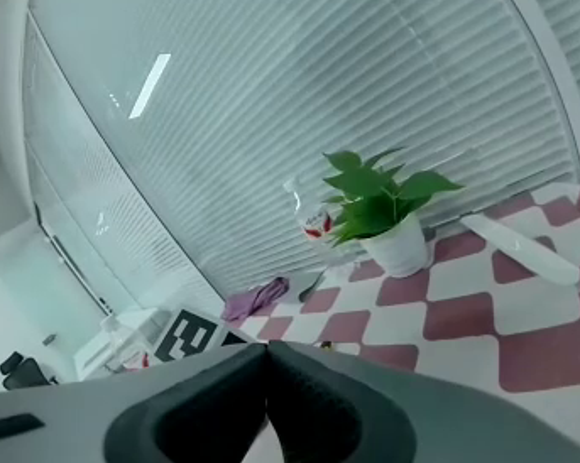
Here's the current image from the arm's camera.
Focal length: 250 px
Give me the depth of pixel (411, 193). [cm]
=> 32.1
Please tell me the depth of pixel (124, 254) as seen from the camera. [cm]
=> 130.5
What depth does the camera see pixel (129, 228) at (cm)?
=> 110.1
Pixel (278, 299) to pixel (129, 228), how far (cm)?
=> 90.0
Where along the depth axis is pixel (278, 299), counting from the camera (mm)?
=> 625
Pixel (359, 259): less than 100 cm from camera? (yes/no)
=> Yes
